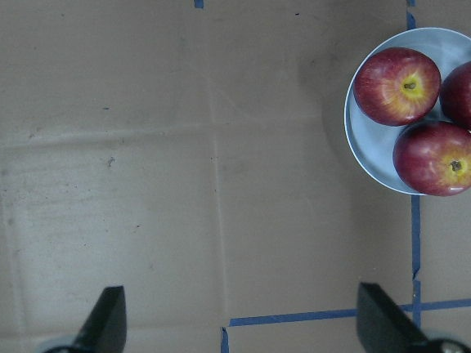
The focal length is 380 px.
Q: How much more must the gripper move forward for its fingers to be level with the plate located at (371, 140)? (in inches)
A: 10
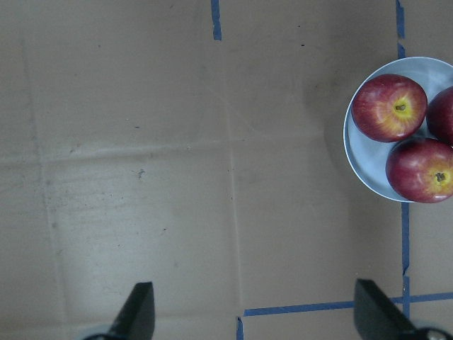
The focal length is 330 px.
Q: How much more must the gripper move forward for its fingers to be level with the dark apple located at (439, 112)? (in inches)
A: 9
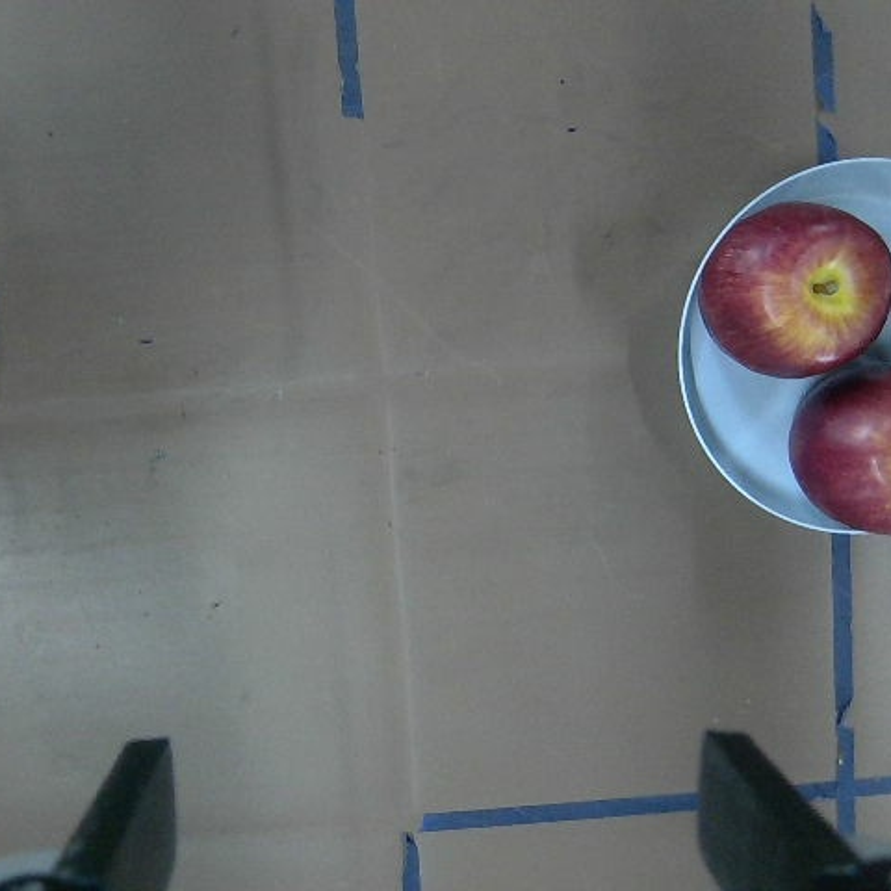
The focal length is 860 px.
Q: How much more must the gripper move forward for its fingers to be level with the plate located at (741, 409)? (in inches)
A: 11
